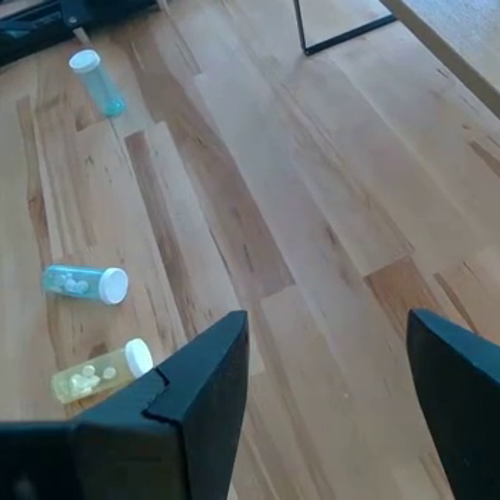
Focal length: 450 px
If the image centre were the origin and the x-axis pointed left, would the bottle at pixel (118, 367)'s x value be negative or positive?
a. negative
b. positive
b. positive
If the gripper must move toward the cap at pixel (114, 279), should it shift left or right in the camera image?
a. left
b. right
a. left
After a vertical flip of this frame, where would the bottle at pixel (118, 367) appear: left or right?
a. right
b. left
b. left
